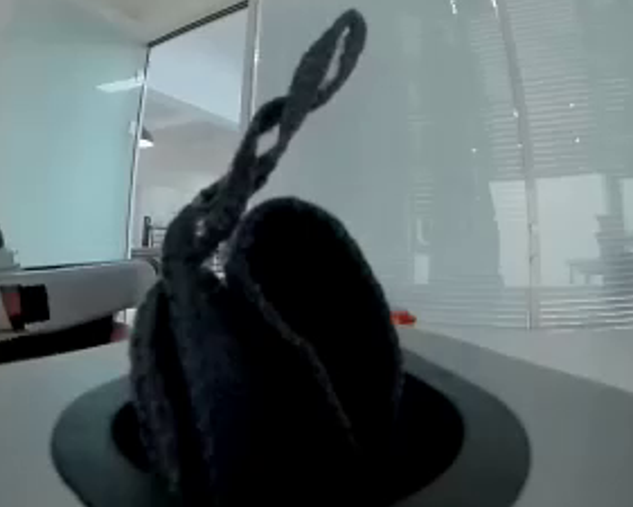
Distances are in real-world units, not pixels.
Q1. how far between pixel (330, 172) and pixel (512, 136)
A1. About 0.66 m.

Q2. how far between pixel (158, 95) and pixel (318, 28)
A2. About 1.20 m.

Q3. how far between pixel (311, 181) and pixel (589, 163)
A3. About 0.96 m.

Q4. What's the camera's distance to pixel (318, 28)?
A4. Looks like 1.22 m.

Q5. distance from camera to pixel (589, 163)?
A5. Depth: 0.85 m.

